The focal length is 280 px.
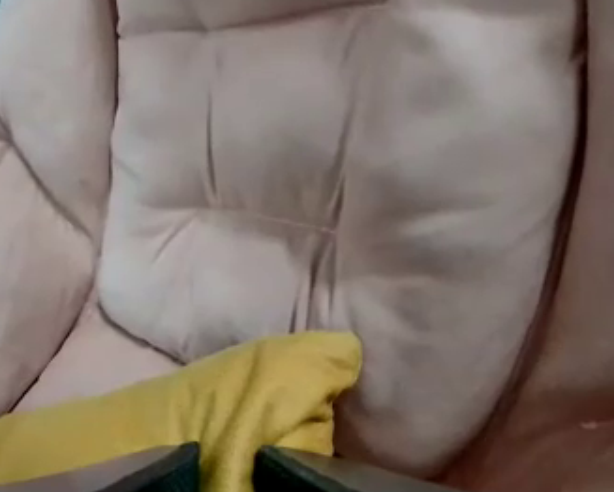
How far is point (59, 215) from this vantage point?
22.1 cm

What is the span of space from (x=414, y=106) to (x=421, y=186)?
38 mm

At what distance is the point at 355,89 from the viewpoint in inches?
6.09

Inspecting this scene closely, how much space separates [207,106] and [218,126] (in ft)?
0.064

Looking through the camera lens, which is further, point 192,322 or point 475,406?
point 192,322

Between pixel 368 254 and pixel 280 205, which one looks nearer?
pixel 368 254

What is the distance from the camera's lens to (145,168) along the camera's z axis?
0.720 feet

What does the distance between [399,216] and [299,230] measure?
70 millimetres

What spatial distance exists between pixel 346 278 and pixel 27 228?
0.289 metres

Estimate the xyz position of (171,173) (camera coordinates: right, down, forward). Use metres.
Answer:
(-0.105, -0.062, 0.214)

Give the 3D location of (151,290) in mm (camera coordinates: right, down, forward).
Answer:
(-136, 35, 222)

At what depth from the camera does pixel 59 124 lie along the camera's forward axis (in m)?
0.204

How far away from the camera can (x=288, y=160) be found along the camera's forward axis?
0.181 metres

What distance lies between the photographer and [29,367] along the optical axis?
0.183m

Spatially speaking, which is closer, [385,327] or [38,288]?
[385,327]

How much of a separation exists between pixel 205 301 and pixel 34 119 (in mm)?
246

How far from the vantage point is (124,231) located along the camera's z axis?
232mm

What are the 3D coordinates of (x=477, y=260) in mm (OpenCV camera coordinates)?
(77, 4, 126)

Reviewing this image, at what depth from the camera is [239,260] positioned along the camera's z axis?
0.681 feet

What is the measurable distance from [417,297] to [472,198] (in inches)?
2.03

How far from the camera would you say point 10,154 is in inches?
7.35
